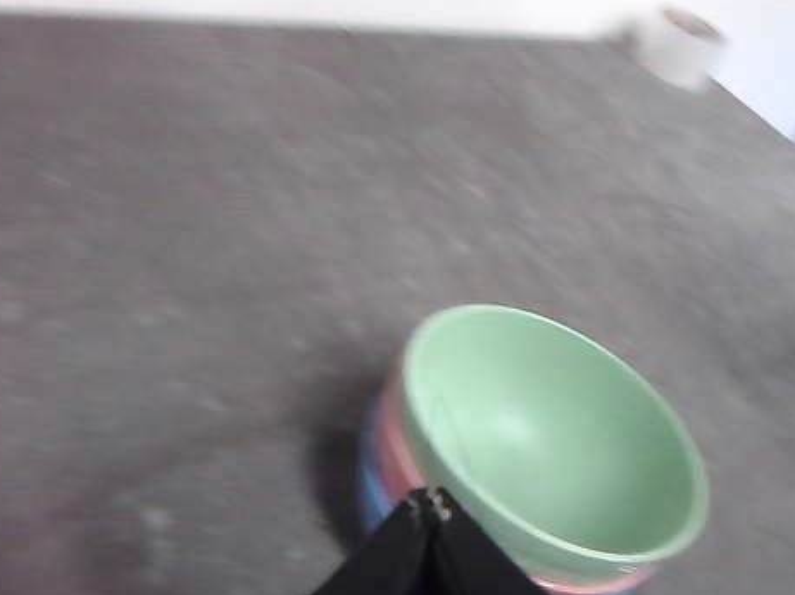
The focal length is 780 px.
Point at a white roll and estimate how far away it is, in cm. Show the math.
Pixel: (676, 42)
Edges: (639, 27), (713, 64)
Size in the image = √((713 - 639)² + (64 - 27)²) = 83 px
Actual size ≈ 11.0 cm
Depth = focal length · actual size / size in the image = 780 · 11.0 / 83 = 103.4 cm
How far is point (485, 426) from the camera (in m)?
0.44
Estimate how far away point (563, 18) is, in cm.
98.3
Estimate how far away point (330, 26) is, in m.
0.82
